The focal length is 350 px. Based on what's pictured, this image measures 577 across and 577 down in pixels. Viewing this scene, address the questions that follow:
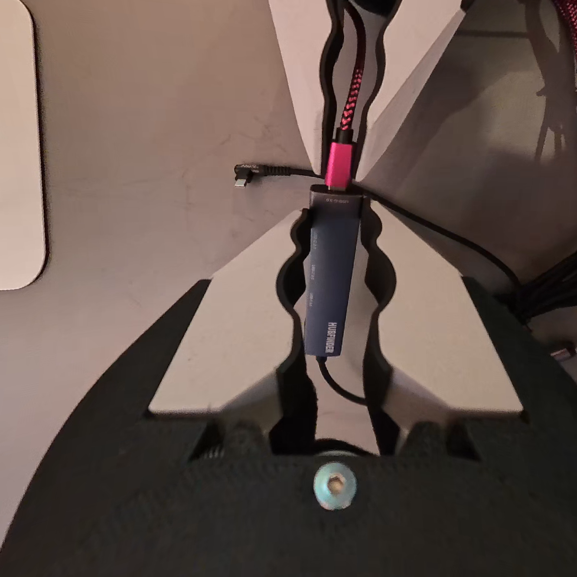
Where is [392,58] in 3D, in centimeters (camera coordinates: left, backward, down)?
(-3.5, -10.2, -7.6)

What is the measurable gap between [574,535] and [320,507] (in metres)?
0.033

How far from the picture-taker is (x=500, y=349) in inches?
2.76

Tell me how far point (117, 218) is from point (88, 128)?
7.2 cm

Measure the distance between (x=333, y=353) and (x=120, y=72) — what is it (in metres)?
0.256

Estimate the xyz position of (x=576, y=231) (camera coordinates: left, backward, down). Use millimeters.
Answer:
(-189, -200, -37)

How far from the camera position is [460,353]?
0.071m

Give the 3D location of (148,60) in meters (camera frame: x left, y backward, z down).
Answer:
(0.101, -0.256, -0.170)

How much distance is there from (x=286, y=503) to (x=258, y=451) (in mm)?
11

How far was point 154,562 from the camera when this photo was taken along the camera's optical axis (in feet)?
0.164

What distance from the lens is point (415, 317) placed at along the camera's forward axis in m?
0.079

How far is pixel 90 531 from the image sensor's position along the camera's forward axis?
0.177 ft

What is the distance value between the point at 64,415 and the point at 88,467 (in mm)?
293

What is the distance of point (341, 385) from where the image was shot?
0.839 ft

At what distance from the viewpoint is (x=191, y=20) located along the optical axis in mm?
243

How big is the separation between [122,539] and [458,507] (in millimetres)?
44

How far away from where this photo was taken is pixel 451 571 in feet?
0.145

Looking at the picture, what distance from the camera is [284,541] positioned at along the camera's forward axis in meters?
0.049
